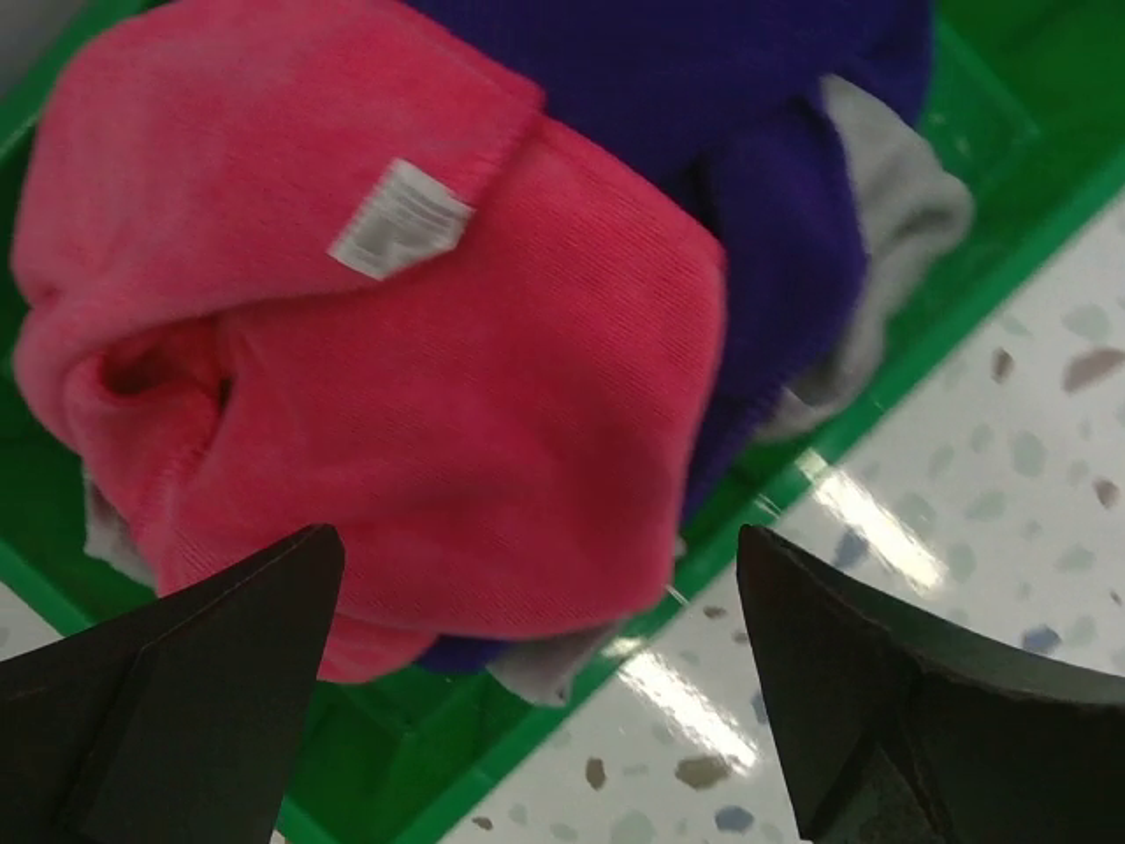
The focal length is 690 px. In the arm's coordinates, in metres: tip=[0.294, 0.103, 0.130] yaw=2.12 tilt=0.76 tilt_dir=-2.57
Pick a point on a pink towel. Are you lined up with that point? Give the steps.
Pink towel: pixel (271, 343)
Going straight down, the gripper lands at: (542, 513)
Error right in the picture ≈ -0.065 m
Error up in the picture ≈ 0.043 m
Picture right, in the arm's axes = (cos(yaw), sin(yaw)) = (cos(2.12), sin(2.12)) = (-0.522, 0.853)
Picture up, in the arm's axes = (-sin(yaw), cos(yaw)) = (-0.853, -0.522)
Move = error right · picture right + error up · picture up = -0.065 · (-0.522, 0.853) + 0.043 · (-0.853, -0.522) = (-0.003, -0.078) m
Goal = tip + move = (0.294, 0.103) + (-0.003, -0.078) = (0.291, 0.025) m
Distance to move = √((-0.003)² + (-0.078)²) = 0.078 m
Lined up (within 0.02 m)? 0.078 ≥ 0.02, so no
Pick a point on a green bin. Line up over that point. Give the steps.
Green bin: pixel (399, 755)
Going straight down, the gripper lands at: (542, 513)
Error right in the picture ≈ -0.059 m
Error up in the picture ≈ -0.109 m
Picture right, in the arm's axes = (cos(yaw), sin(yaw)) = (cos(2.12), sin(2.12)) = (-0.522, 0.853)
Picture up, in the arm's axes = (-sin(yaw), cos(yaw)) = (-0.853, -0.522)
Move = error right · picture right + error up · picture up = -0.059 · (-0.522, 0.853) + (-0.109) · (-0.853, -0.522) = (0.124, 0.007) m
Goal = tip + move = (0.294, 0.103) + (0.124, 0.007) = (0.418, 0.110) m
Distance to move = √(0.124² + 0.007²) = 0.124 m
Lined up to begin with (within 0.02 m)? 0.124 ≥ 0.02, so no
